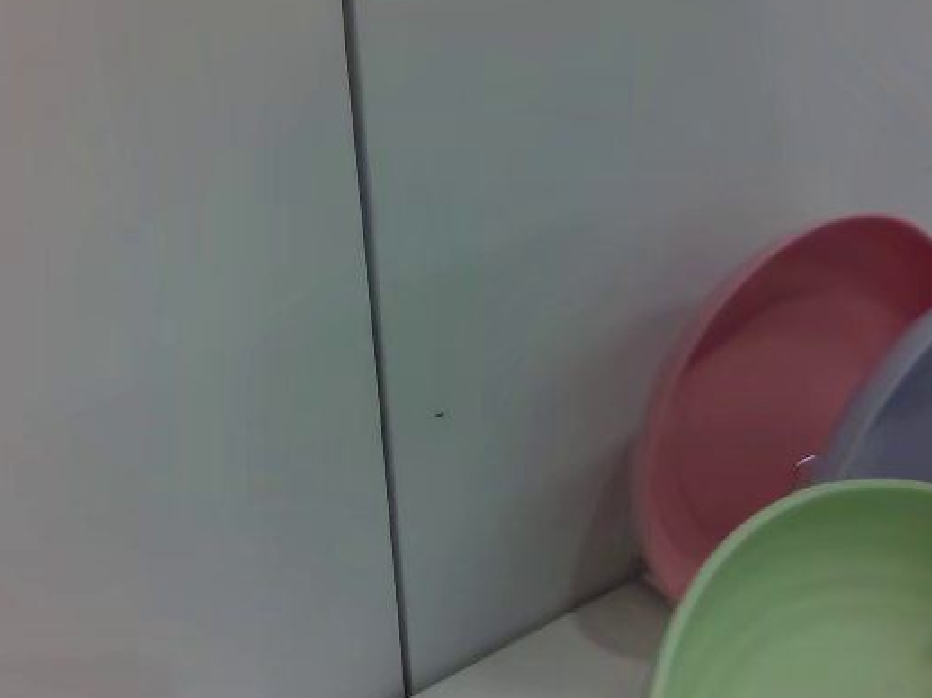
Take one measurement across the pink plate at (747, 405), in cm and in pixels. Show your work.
Physical size ~ 16.5 cm
Edge pixels: (640, 532), (892, 218)
Size in pixels = sqrt((892 - 640)**2 + (532 - 218)**2) = 403 px
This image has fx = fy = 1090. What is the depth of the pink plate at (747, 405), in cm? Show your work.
Distance from the camera = focal length * physical size / size in pixels = 1090 * 16.5 / 403 = 44.6 cm
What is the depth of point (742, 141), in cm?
47.2
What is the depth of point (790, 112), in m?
0.482
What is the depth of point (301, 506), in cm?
41.8
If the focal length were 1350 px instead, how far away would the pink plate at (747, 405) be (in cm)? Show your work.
Distance from the camera = focal length * physical size / size in pixels = 1350 * 16.5 / 403 = 55.3 cm
